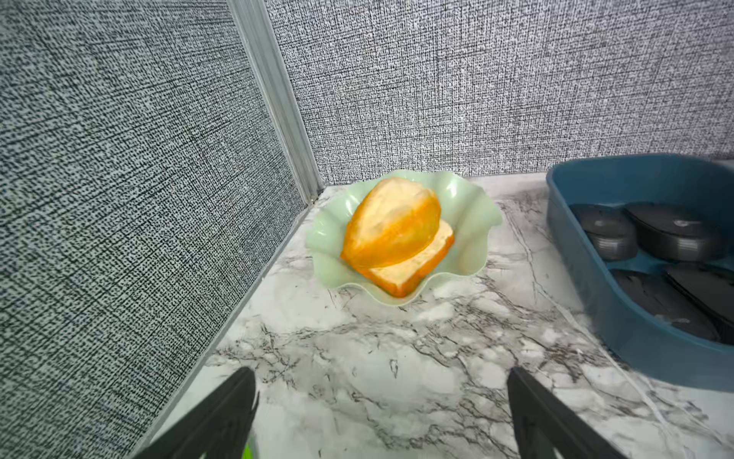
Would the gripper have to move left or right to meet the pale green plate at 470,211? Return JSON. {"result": "right"}
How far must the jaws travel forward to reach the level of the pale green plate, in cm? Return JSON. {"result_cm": 22.8}
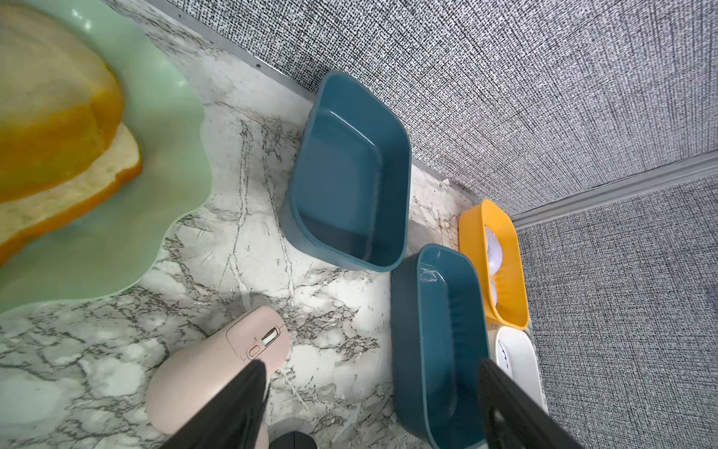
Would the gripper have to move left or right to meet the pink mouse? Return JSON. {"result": "left"}
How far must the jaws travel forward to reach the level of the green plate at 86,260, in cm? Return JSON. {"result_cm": 8.0}
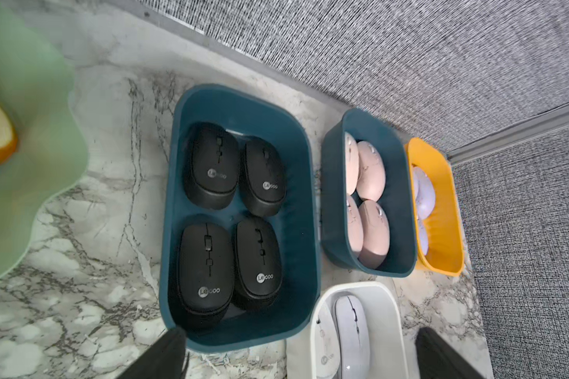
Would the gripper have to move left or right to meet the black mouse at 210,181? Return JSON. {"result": "left"}
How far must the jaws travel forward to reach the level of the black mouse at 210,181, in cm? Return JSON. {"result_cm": 19.4}
